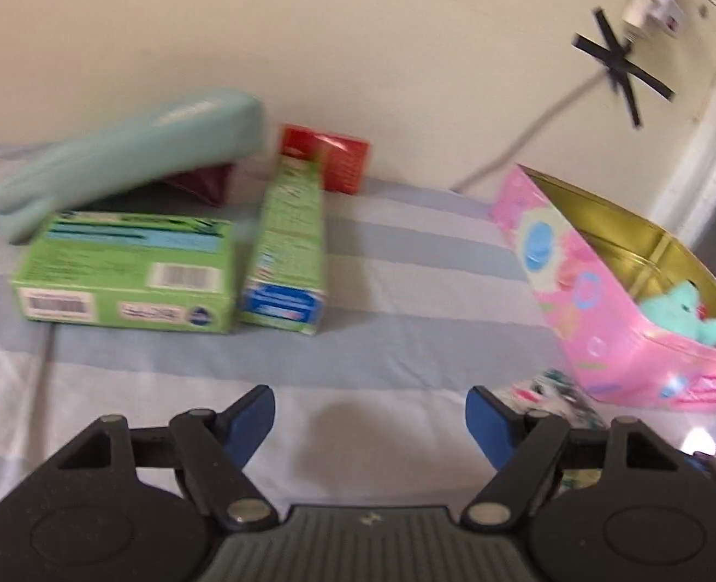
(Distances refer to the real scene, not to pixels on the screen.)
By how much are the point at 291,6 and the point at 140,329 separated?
0.328 m

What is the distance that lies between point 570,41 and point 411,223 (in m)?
0.316

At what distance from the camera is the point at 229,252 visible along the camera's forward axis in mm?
219

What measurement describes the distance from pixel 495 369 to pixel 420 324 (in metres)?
0.056

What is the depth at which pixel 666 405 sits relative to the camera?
249 millimetres

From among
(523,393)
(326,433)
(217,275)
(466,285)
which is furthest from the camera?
(466,285)

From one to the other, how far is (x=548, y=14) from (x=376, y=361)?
435 mm

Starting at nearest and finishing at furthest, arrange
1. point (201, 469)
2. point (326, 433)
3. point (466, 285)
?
point (201, 469)
point (326, 433)
point (466, 285)

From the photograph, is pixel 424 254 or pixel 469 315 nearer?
pixel 469 315

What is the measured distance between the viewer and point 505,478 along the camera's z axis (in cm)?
6.8

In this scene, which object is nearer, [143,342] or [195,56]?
[143,342]

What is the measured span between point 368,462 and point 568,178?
1.669 ft

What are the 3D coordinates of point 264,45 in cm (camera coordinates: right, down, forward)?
(-9.5, -24.4, 34.6)

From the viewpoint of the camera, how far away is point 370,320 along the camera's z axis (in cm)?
24.9

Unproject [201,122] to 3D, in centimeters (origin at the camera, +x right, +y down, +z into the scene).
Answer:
(-10.6, -11.4, 24.4)

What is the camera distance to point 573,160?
49.2cm

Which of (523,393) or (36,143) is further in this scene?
(36,143)

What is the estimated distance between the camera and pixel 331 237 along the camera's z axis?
0.315 m

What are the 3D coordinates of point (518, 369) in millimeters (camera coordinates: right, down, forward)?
(104, 51, 248)

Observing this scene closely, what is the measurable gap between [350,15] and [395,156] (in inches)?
6.83

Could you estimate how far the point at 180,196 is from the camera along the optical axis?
0.309 m

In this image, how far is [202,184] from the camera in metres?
0.296

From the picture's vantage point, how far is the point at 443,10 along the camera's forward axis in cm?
34.7
